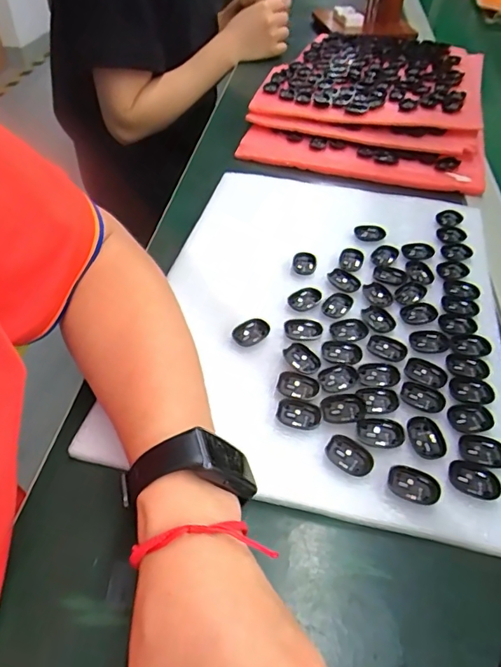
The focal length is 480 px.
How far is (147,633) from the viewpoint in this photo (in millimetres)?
180

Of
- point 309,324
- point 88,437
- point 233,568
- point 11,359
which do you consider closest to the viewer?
point 233,568

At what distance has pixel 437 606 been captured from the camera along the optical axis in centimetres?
24.1

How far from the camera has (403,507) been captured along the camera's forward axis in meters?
0.263

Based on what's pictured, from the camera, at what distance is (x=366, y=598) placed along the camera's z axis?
0.797ft

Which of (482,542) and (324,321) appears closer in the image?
(482,542)

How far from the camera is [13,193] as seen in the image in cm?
24.0

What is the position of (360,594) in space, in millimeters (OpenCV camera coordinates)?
(55, 131, 244)

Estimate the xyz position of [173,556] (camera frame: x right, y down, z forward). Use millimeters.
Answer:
(-31, 89, 194)

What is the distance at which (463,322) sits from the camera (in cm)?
36.2

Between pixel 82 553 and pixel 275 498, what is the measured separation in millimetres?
105

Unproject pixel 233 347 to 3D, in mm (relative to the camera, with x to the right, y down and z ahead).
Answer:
(-12, 10, 342)

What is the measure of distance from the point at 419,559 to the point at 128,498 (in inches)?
6.09

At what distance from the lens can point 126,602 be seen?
0.783ft

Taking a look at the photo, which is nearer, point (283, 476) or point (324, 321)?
point (283, 476)

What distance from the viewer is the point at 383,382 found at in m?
0.323

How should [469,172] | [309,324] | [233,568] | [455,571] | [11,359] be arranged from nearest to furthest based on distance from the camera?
[233,568], [11,359], [455,571], [309,324], [469,172]

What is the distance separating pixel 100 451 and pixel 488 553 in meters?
0.221

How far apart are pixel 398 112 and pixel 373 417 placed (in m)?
0.424

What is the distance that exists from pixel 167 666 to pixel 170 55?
2.792 feet

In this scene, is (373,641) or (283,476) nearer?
(373,641)

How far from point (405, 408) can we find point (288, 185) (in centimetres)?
28.8

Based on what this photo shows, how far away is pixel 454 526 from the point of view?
25.8cm
